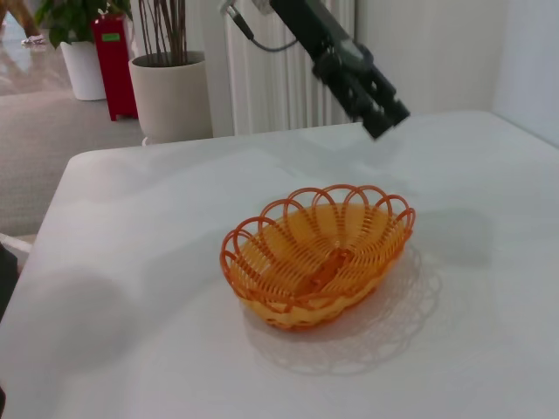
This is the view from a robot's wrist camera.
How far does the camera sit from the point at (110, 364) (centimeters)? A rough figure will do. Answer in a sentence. From the lens, the point at (110, 364) is about 36cm away.
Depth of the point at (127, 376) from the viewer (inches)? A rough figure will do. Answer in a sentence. The camera is separated from the point at (127, 376) by 14in.
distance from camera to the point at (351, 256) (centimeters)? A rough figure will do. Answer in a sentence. The estimated depth of the point at (351, 256) from the camera is 44cm.
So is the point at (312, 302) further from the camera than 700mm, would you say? No
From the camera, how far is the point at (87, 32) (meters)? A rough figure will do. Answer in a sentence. The z-distance from the camera to the point at (87, 32) is 2.98m.
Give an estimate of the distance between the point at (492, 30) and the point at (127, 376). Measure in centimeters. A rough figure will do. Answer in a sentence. The distance from the point at (492, 30) to the point at (127, 376) is 70cm.
